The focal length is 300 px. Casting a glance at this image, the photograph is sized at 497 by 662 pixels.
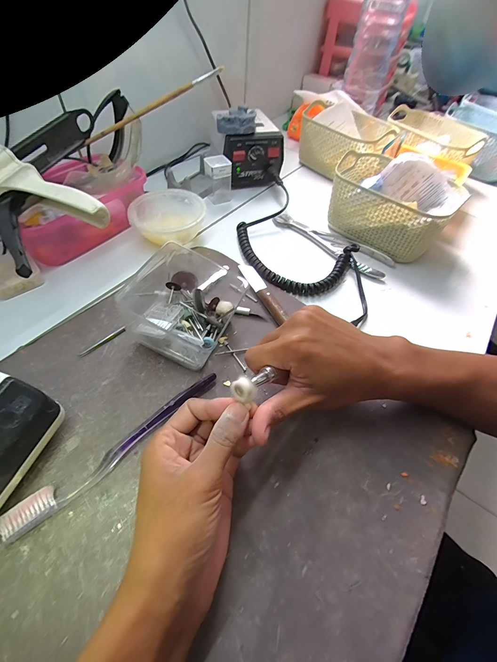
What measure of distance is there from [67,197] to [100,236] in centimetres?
11.0

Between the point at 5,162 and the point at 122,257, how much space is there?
14.5 centimetres

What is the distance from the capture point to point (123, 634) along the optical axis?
0.478 ft

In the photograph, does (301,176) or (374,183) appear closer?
(374,183)

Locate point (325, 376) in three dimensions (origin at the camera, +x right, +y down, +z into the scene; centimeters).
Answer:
(5.8, 3.4, 22.3)

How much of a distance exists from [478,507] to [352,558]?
1.05 metres

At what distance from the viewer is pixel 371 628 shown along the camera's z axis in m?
0.20

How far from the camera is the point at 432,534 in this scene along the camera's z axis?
0.747ft

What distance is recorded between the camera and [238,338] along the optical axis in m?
0.33

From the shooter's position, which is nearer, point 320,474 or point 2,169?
point 320,474

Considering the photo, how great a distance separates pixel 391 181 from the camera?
1.513 ft

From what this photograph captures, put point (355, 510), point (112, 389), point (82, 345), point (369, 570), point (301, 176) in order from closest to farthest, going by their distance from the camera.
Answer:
1. point (369, 570)
2. point (355, 510)
3. point (112, 389)
4. point (82, 345)
5. point (301, 176)

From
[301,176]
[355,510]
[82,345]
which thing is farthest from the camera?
[301,176]

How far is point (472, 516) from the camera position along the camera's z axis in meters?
0.94

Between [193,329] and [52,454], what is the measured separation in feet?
0.53

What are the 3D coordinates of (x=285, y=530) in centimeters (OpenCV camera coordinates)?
(2.8, 15.1, 22.4)

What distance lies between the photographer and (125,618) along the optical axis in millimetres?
148

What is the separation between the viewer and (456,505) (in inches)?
37.84

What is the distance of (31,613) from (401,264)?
504 millimetres

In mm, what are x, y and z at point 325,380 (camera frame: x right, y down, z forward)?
(58, 37, 223)

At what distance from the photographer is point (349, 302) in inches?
14.84

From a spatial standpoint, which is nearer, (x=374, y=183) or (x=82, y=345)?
(x=82, y=345)

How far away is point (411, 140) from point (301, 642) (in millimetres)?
704
